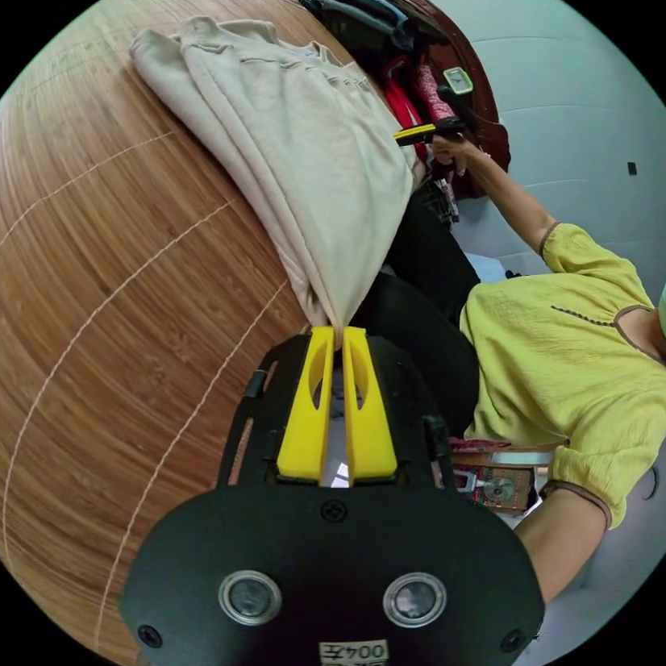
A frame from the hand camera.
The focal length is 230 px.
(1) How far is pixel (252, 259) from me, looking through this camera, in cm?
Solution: 14.7 cm
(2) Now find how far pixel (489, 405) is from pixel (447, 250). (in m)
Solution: 0.414 m
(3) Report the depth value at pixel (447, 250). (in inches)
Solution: 22.0 in
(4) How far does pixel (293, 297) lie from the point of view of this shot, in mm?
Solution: 174 mm
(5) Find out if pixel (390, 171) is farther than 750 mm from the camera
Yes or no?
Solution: no
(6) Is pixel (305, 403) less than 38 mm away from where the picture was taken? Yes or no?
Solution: no
